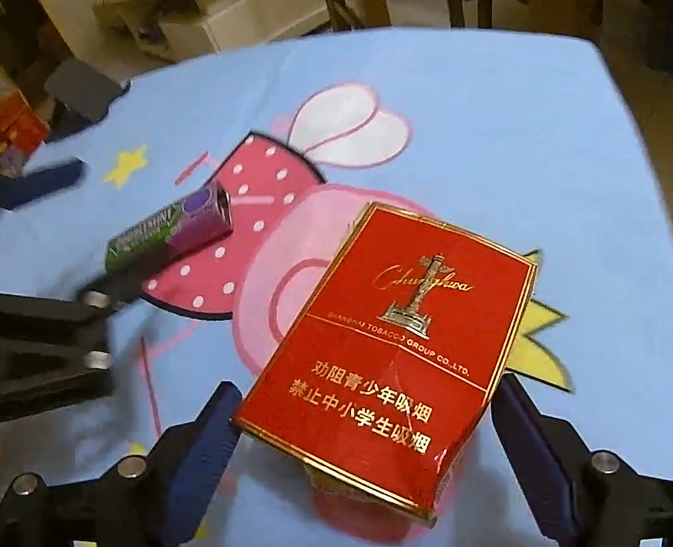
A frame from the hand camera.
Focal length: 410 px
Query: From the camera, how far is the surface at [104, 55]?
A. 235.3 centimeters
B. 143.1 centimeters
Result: A
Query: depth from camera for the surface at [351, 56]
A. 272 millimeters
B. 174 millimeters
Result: A
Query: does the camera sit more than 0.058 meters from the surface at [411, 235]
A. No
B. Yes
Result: B
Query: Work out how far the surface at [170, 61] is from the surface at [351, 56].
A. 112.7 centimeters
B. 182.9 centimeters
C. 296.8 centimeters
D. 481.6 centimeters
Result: B
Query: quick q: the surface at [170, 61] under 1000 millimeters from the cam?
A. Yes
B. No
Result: B
